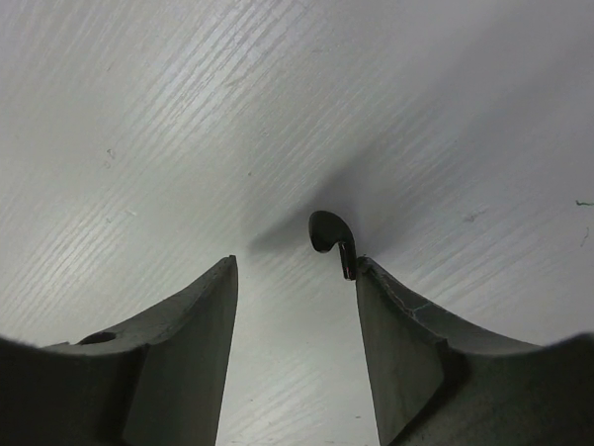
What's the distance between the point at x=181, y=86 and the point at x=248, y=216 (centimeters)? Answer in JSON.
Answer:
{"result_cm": 5.4}
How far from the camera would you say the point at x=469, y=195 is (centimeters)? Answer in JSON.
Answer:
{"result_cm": 13.5}
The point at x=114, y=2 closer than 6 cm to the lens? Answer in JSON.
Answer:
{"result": false}
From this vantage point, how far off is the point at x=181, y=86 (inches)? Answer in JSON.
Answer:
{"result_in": 5.4}
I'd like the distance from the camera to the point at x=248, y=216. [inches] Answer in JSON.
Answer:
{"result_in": 6.1}
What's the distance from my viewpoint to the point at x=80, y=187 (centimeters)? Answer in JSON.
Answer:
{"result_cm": 16.2}
